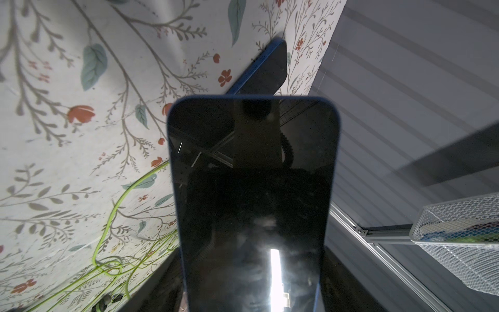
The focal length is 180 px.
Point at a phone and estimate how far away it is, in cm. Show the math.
Location: (252, 249)
Edge pixels: (176, 203), (329, 203)
Size in pixels = 329 − 176 = 153 px
Real size ≈ 6.8 cm
Depth = focal length × real size / size in pixels = 180 × 6.8 / 153 = 8.0 cm
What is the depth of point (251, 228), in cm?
8.1
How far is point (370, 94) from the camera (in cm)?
36.3
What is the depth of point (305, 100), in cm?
6.7
